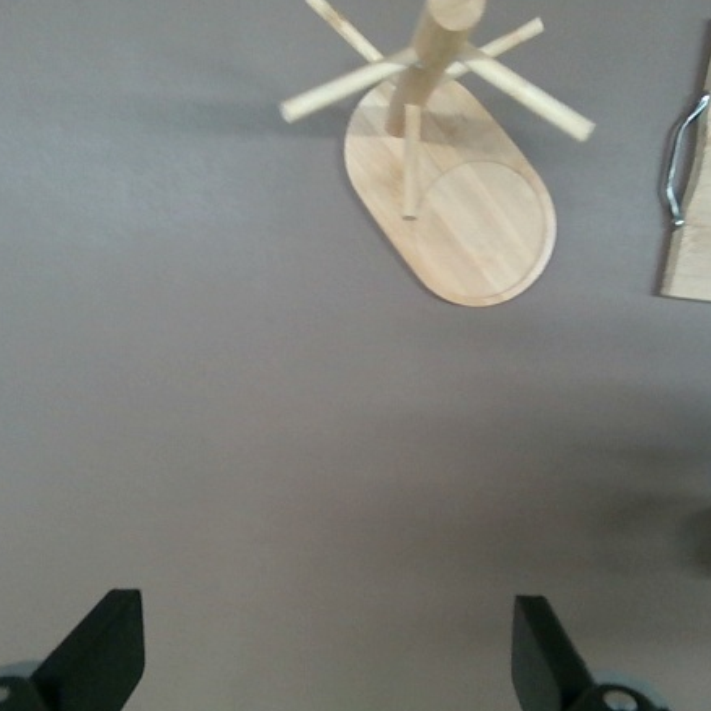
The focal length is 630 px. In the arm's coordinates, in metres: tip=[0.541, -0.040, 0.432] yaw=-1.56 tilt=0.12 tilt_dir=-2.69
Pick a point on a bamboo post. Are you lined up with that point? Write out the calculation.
Bamboo post: pixel (448, 20)
Going straight down, the gripper lands at: (334, 368)
Error right in the image ≈ 0.056 m
Error up in the image ≈ 0.199 m
Image right, in the arm's axes = (cos(yaw), sin(yaw)) = (cos(-1.56), sin(-1.56)) = (0.011, -1.000)
Image up, in the arm's axes = (-sin(yaw), cos(yaw)) = (1.000, 0.011)
Move = error right · image right + error up · image up = 0.056 · (0.011, -1.000) + 0.199 · (1.000, 0.011) = (0.200, -0.054) m
New position = tip + move = (0.541, -0.040) + (0.200, -0.054) = (0.741, -0.094) m
Length of the move = √(0.200² + (-0.054)²) = 0.207 m
Lined up (within 0.02 m)? 0.207 ≥ 0.02, so no
